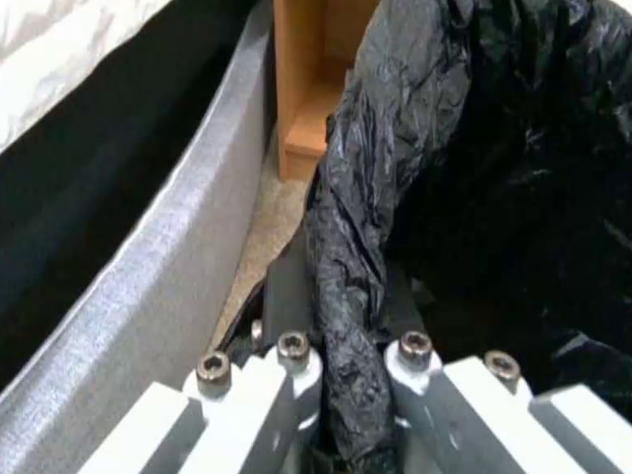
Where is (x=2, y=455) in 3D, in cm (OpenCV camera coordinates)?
(-23.0, 12.0, 27.1)

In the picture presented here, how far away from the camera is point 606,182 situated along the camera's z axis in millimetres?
175

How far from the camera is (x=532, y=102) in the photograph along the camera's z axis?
0.543 feet

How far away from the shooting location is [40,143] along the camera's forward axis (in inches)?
11.88

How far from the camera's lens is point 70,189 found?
341 mm

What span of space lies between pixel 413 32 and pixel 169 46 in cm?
40.3

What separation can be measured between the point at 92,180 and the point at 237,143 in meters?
0.23

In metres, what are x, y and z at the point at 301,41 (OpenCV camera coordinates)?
(-0.027, -0.263, 0.722)

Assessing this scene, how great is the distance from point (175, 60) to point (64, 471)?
0.35 metres

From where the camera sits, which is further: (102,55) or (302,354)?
(102,55)

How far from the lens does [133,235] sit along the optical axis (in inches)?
15.89

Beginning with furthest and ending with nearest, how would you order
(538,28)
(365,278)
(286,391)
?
(538,28) > (365,278) > (286,391)

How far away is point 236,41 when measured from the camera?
0.64 meters

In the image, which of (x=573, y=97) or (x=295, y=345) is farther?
(x=573, y=97)

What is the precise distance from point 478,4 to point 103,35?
0.29 metres

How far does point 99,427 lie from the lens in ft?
1.13

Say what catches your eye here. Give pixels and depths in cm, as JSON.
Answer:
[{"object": "crinkled black bag", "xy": [357, 287], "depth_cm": 11.0}]

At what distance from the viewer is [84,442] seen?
33.0cm
